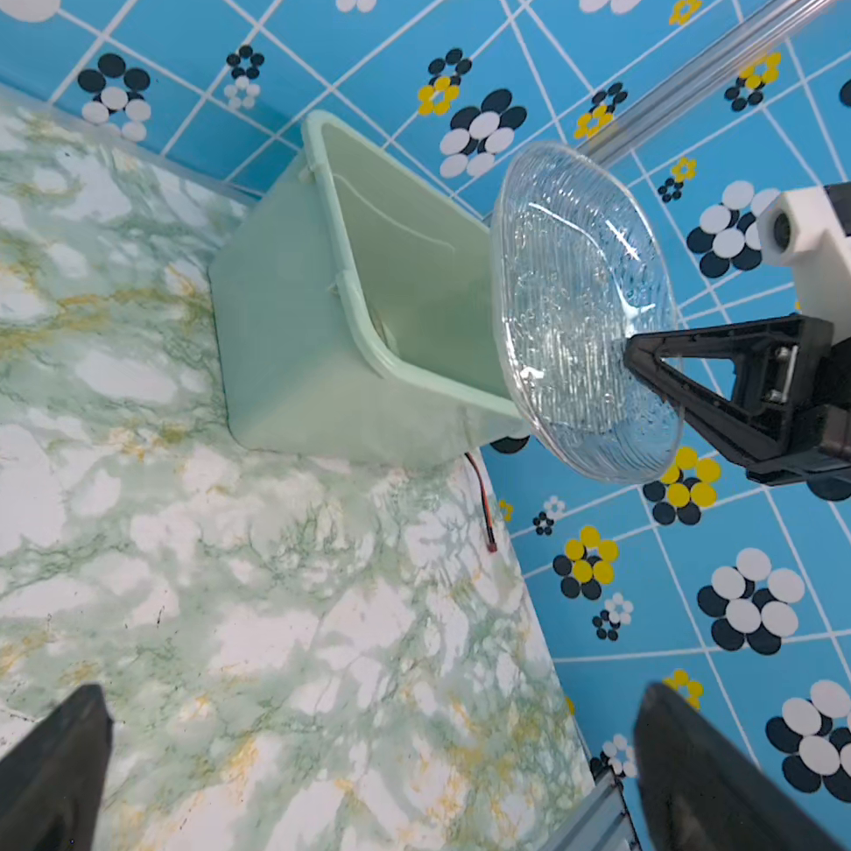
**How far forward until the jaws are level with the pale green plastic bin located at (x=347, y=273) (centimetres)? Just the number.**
36.3

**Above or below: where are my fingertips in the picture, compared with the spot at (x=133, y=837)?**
above

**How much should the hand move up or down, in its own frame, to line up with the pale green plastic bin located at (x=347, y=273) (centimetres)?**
down: 4.1

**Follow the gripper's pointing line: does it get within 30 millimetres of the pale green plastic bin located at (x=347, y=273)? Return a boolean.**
false

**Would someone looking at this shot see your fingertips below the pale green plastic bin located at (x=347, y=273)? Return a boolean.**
true

